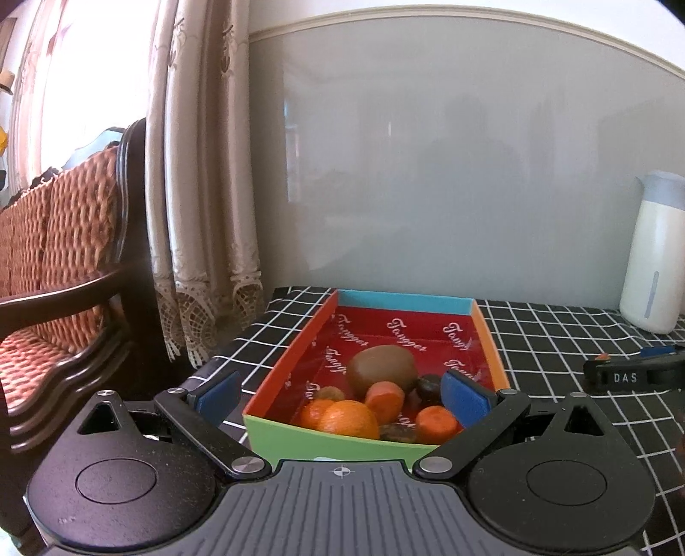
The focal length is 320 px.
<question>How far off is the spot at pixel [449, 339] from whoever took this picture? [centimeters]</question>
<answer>Roughly 36.0 centimeters from the viewpoint.</answer>
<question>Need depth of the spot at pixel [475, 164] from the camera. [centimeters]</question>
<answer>45.8 centimeters, roughly.</answer>
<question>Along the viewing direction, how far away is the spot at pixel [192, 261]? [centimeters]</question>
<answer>Estimated at 50.0 centimeters.</answer>
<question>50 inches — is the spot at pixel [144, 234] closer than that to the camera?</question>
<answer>Yes.</answer>
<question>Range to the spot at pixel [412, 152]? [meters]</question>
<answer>It's 0.482 meters away.</answer>
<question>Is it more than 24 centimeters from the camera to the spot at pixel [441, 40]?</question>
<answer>Yes.</answer>
